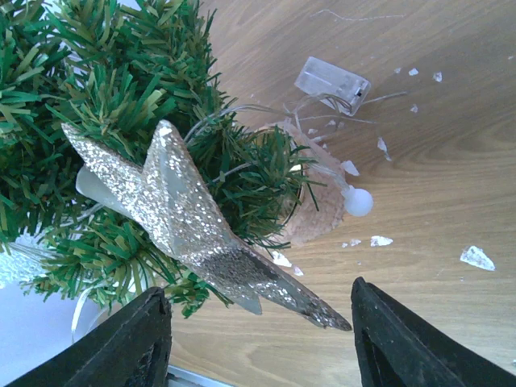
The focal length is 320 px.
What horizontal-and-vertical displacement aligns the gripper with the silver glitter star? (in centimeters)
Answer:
2 centimetres left; 4 centimetres up.
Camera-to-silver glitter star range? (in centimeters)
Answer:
Roughly 8 centimetres.
